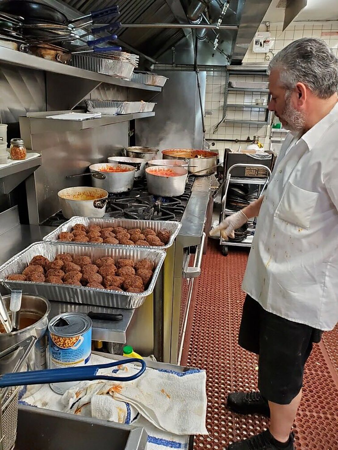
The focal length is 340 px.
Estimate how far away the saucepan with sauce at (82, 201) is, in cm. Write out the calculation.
Edges: (59, 202), (107, 200)
Real span ≈ 25.9 cm
Apparent span = √((107 − 59)² + (202 − 200)²) = 48 px
Distance from the camera = focal length × real span ÷ apparent span = 340 × 25.9 ÷ 48 = 183.5 cm
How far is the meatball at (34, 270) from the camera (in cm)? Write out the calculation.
Edges: (21, 273), (44, 270)
Real span ≈ 8.4 cm
Apparent span = √((44 − 21)² + (273 − 270)²) = 23 px
Distance from the camera = focal length × real span ÷ apparent span = 340 × 8.4 ÷ 23 = 124.2 cm
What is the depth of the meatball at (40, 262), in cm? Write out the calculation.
Edges: (31, 259), (49, 262)
Real span ≈ 7.3 cm
Apparent span = √((49 − 31)² + (262 − 259)²) = 18 px
Distance from the camera = focal length × real span ÷ apparent span = 340 × 7.3 ÷ 18 = 137.9 cm
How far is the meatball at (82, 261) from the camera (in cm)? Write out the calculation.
Edges: (74, 261), (91, 261)
Real span ≈ 7.3 cm
Apparent span = 91 − 74 = 17 px
Distance from the camera = focal length × real span ÷ apparent span = 340 × 7.3 ÷ 17 = 146.0 cm
